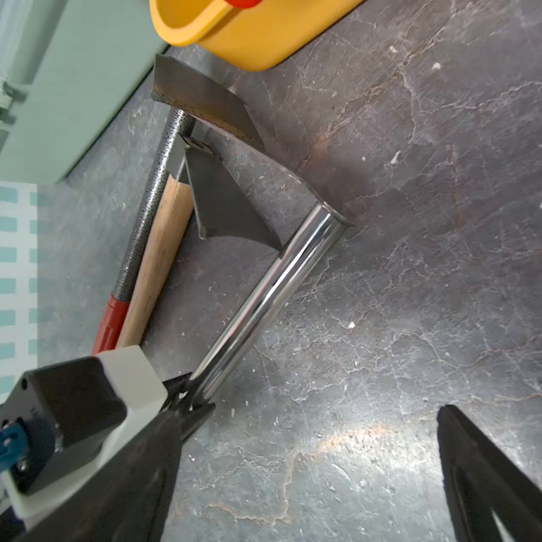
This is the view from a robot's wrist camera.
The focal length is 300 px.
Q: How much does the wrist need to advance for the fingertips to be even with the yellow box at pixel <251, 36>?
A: 0.159 metres
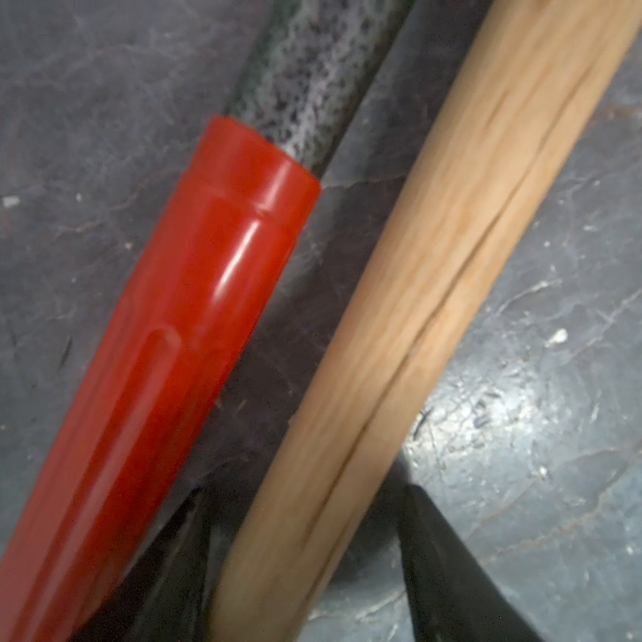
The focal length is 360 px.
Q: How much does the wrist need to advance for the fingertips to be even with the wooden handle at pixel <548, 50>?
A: 0.010 metres
